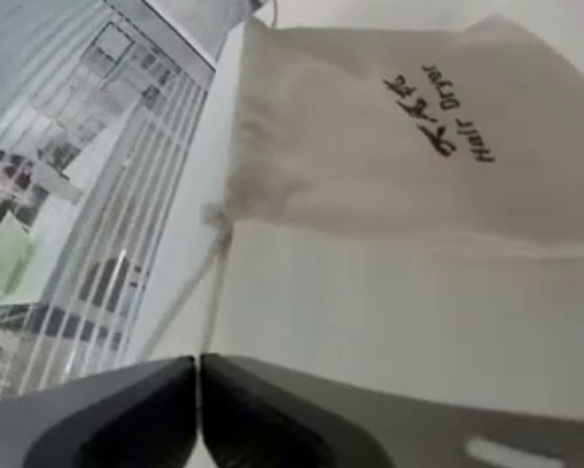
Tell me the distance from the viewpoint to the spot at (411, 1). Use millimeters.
376 millimeters.
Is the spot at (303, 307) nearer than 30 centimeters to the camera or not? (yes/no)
Yes.
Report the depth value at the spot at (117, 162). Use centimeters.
41.0 centimeters.
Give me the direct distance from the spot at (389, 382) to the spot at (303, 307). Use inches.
3.5 inches.
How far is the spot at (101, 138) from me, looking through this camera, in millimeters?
395 millimeters.
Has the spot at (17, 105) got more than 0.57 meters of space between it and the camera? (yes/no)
No.
